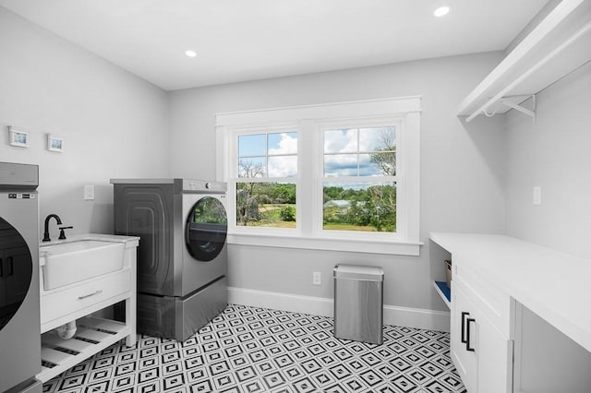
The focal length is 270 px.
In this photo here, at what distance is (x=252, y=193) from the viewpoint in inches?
121

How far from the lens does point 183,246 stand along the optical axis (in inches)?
87.2

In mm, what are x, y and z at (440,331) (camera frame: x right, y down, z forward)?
(1304, 1213, 2398)

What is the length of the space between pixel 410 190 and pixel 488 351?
1436mm

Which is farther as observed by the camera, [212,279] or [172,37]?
[212,279]

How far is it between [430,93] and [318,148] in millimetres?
1136

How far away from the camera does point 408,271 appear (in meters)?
2.49

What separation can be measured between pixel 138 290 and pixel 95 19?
2099 mm

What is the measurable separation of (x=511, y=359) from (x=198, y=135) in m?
3.18

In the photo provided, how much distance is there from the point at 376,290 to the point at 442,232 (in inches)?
31.8

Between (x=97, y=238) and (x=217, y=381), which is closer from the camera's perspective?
(x=217, y=381)

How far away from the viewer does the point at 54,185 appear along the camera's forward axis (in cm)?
206

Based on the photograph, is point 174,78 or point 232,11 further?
point 174,78

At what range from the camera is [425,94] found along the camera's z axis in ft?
7.98

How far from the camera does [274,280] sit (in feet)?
9.39

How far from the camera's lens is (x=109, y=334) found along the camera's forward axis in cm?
201

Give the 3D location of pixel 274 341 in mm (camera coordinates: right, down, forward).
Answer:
(-173, 1211, 2229)

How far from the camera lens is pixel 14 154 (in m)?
1.83

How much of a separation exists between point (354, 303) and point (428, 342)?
0.68 m

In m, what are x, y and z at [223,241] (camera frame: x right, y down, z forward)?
(-0.75, 0.46, 2.76)

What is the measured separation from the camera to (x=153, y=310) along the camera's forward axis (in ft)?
7.38

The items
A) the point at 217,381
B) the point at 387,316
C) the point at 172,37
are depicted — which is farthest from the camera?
the point at 387,316

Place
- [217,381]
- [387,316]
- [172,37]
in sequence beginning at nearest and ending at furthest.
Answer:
[217,381]
[172,37]
[387,316]
